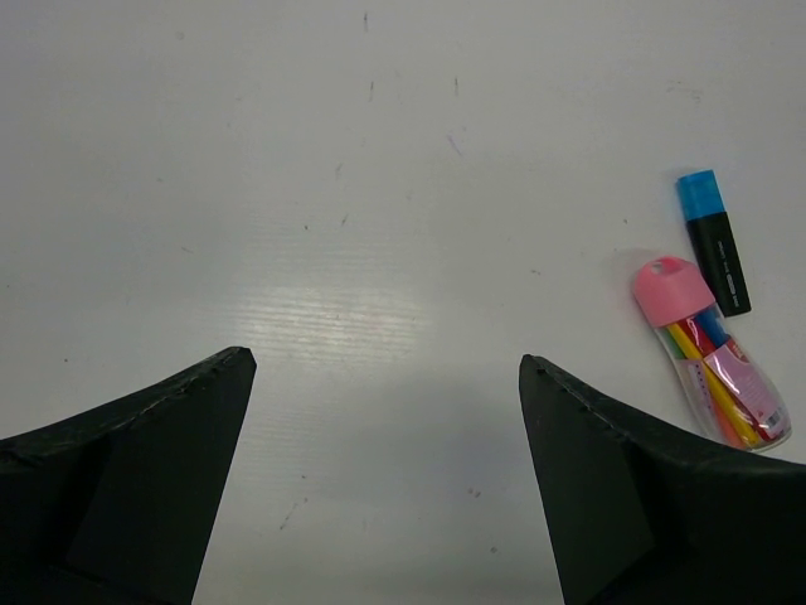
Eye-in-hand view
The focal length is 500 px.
Operator question: is the marker pen case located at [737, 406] on the right of the gripper? Answer yes or no. Answer: Yes
